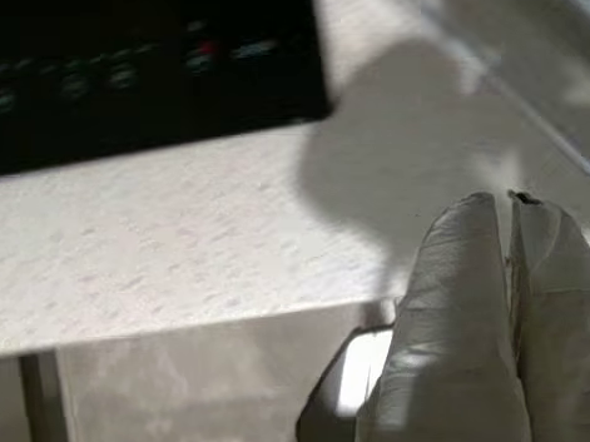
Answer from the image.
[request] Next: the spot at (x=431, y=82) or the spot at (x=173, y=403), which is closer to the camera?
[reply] Of the spot at (x=431, y=82) and the spot at (x=173, y=403), the one in front from the camera's view is the spot at (x=431, y=82).
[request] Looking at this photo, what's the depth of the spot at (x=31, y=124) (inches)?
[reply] The range from the camera to the spot at (x=31, y=124) is 18.9 inches.
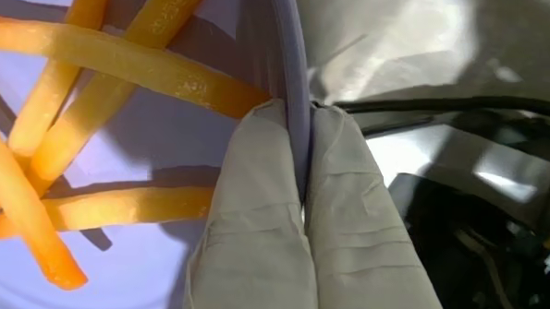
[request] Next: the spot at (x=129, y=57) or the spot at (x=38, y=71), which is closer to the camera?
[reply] Of the spot at (x=129, y=57) and the spot at (x=38, y=71), the one in front from the camera's view is the spot at (x=129, y=57).
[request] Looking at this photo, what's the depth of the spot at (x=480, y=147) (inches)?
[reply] The range from the camera to the spot at (x=480, y=147) is 33.5 inches.
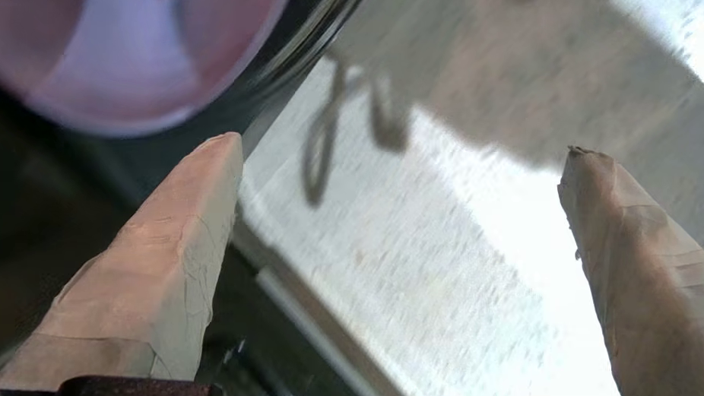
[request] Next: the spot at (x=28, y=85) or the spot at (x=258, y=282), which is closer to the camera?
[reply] Of the spot at (x=28, y=85) and the spot at (x=258, y=282), the one in front from the camera's view is the spot at (x=28, y=85).
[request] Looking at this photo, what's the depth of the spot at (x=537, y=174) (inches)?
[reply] The range from the camera to the spot at (x=537, y=174) is 8.2 inches.
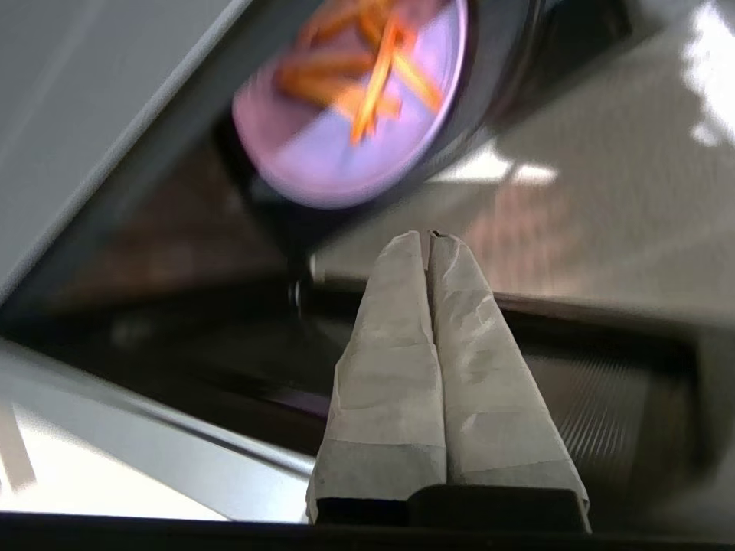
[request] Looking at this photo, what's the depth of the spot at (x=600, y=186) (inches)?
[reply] The range from the camera to the spot at (x=600, y=186) is 12.9 inches.
